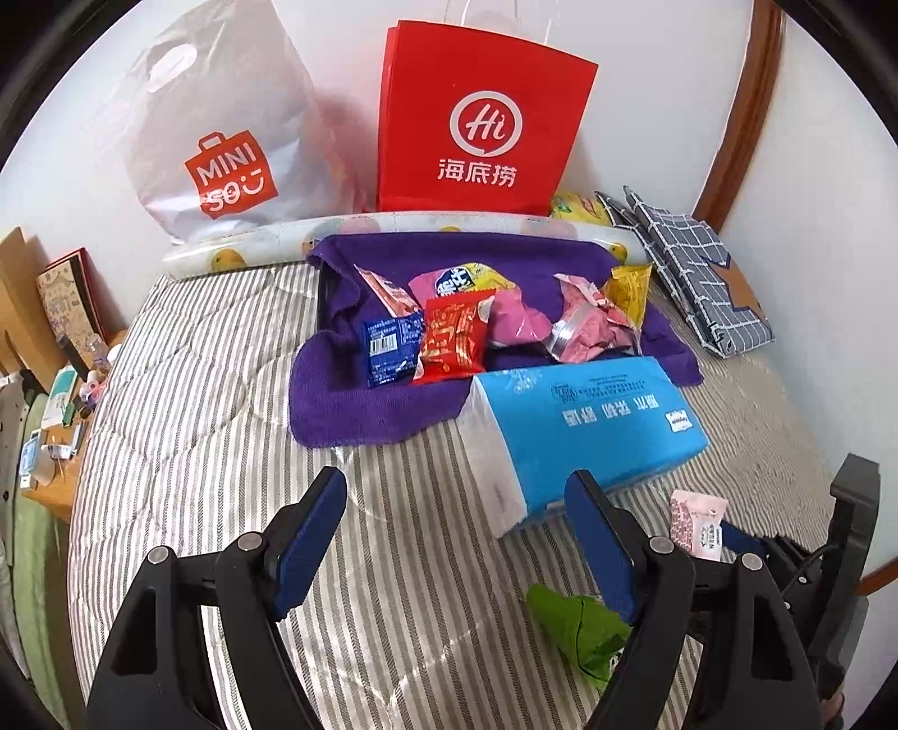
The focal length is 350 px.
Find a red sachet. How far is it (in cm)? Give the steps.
Pixel: (453, 343)
Edge pixels: (424, 333), (485, 341)
Apparent span = sqrt((485 - 424)**2 + (341 - 333)**2) = 62 px
True span ~ 4.1 cm
Depth = focal length * true span / apparent span = 350 * 4.1 / 62 = 23.1 cm
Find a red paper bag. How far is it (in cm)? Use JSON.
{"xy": [481, 112], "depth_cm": 29.8}
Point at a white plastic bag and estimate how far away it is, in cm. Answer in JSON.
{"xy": [229, 143], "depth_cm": 21.9}
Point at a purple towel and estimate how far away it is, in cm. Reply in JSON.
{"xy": [331, 404], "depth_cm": 19.7}
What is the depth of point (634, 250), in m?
0.435
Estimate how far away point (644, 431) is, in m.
0.188
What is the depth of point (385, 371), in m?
0.243
